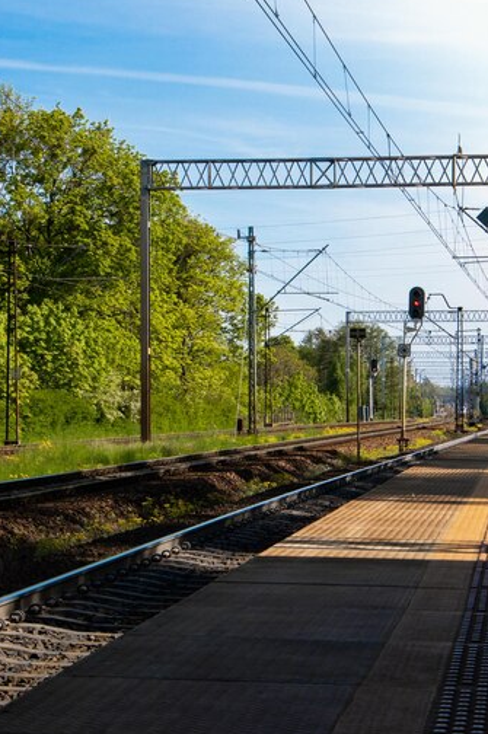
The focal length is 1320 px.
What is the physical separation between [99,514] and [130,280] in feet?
135

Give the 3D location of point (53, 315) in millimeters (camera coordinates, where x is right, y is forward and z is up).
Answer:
(-7653, 53157, 2076)

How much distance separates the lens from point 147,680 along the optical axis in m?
6.24

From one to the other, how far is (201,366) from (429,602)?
6004cm

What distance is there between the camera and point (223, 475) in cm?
2424

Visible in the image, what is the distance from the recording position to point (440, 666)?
6.56m

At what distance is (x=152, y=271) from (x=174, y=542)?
1939 inches

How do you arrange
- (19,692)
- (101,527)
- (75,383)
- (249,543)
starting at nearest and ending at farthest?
(19,692) → (249,543) → (101,527) → (75,383)

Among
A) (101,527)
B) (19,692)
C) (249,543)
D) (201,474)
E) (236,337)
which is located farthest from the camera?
(236,337)

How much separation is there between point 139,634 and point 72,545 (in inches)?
273

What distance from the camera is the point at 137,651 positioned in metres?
7.02

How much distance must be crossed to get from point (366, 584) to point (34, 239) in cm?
4835

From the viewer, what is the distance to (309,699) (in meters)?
5.80

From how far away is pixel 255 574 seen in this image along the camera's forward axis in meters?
10.1

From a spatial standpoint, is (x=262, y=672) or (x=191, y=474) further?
(x=191, y=474)

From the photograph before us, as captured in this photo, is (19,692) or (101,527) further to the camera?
(101,527)

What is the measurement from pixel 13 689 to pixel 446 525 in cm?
832

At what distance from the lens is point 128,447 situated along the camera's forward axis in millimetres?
31478

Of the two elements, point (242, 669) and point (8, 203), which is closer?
point (242, 669)

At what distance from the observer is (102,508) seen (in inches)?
703

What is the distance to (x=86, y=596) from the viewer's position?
30.7ft

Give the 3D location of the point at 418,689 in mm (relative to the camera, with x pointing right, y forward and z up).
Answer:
(791, 6005, -1460)

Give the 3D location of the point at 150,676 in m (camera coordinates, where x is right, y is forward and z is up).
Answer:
(-0.44, 6.34, -1.48)
